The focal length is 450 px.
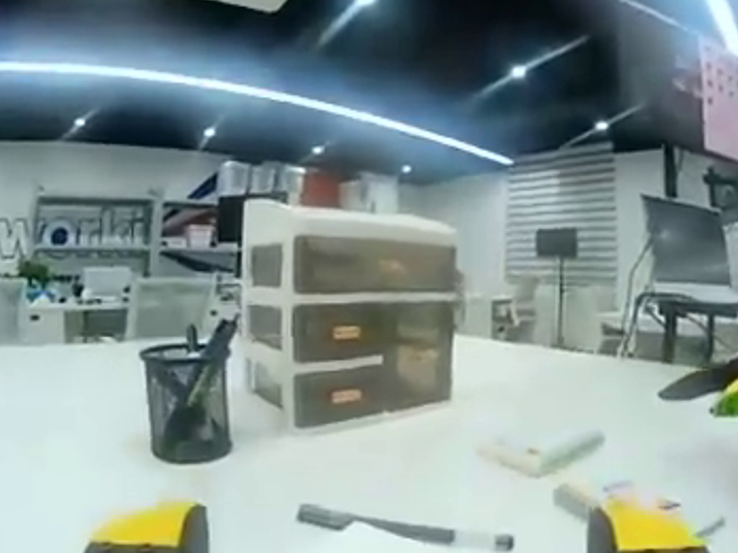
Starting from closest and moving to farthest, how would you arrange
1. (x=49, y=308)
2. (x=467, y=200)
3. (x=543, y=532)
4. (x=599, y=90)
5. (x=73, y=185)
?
1. (x=543, y=532)
2. (x=49, y=308)
3. (x=599, y=90)
4. (x=73, y=185)
5. (x=467, y=200)

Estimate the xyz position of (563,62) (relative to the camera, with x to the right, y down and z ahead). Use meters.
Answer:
(1.604, -1.842, 3.229)

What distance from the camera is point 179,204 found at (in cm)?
503.1

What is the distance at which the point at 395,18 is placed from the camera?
2.837 metres

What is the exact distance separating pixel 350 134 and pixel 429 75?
1693mm

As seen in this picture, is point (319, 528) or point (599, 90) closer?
point (319, 528)

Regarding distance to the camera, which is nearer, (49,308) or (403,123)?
(49,308)

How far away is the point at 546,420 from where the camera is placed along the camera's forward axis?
1.557ft

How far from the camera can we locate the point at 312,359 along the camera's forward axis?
446mm

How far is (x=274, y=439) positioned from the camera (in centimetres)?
43.1

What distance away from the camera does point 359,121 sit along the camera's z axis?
15.843 feet

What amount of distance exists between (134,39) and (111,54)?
329 mm

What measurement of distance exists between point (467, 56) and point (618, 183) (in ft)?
8.622

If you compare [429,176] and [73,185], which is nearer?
[73,185]

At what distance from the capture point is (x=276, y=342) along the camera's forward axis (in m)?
0.481

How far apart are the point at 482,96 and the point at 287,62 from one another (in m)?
1.906

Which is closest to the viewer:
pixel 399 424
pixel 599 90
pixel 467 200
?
pixel 399 424

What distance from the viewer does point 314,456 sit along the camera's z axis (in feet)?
1.279

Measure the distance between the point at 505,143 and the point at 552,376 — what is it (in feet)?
16.542

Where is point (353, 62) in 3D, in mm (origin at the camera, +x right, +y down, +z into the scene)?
(-158, -1825, 3513)

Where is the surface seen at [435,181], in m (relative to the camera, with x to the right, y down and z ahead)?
(0.964, -1.400, 6.408)

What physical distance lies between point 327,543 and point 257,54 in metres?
3.762

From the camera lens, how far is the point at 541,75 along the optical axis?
3.522m
